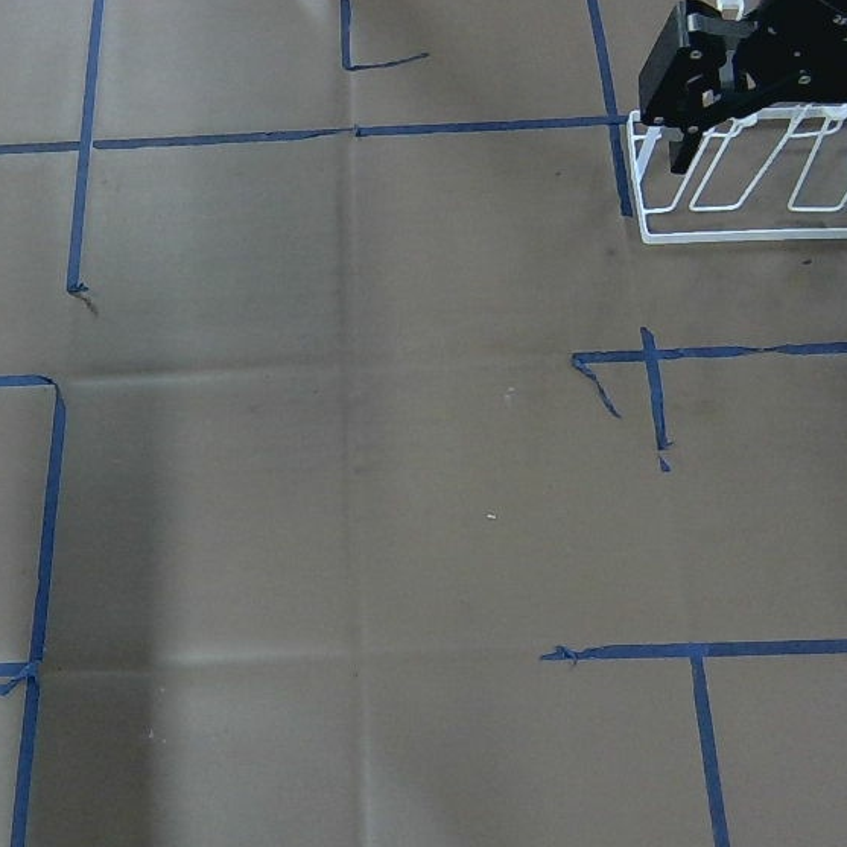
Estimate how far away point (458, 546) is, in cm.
81.4
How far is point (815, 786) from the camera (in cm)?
73.6
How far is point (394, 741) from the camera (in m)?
0.759
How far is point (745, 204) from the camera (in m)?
0.923
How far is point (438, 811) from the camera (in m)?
0.736
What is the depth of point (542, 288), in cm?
90.3
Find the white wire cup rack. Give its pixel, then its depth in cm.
(774, 175), 93.7 cm
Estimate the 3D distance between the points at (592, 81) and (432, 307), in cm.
28.3
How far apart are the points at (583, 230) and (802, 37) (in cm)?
49.3
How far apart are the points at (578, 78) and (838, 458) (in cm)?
41.5
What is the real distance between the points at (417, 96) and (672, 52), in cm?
53.0
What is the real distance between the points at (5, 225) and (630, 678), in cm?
65.3
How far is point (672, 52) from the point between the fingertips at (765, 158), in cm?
11.1
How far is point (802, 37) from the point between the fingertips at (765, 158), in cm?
13.1
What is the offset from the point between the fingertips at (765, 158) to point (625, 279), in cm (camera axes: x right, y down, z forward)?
2.3, 2.9, 34.6
